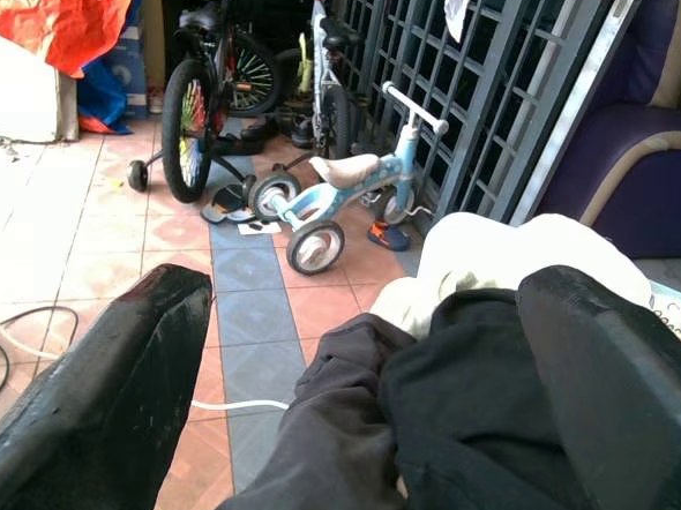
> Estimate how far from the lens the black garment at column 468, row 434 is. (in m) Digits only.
0.24
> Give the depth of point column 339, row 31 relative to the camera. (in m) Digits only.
1.54
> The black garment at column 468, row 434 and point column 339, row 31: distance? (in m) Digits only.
1.54
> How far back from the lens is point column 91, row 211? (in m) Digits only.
1.37
